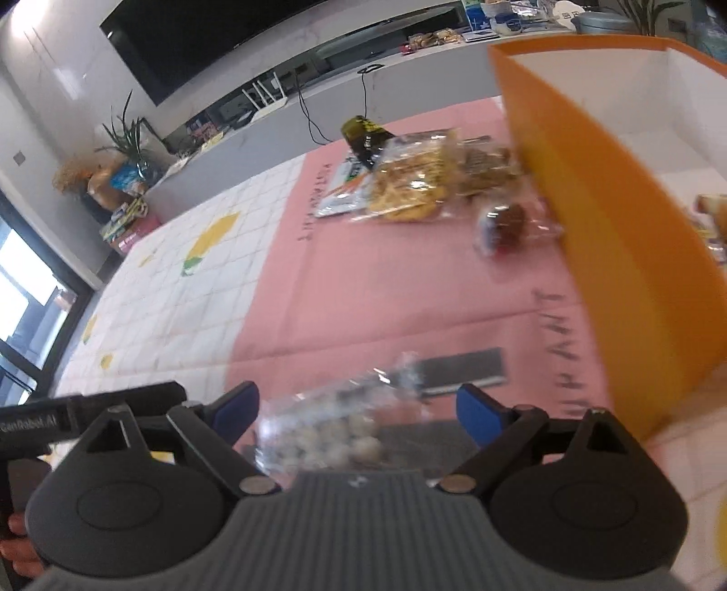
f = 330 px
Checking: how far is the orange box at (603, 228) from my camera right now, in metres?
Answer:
Roughly 0.122 metres.
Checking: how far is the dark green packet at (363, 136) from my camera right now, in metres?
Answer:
Roughly 0.338 metres.
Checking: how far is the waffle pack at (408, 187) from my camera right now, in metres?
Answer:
Roughly 0.269 metres.
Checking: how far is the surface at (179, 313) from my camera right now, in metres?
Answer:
Roughly 0.373 metres.
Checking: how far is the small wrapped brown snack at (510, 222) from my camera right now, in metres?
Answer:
Roughly 0.206 metres.
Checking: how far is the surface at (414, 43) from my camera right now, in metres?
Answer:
Roughly 1.217 metres.
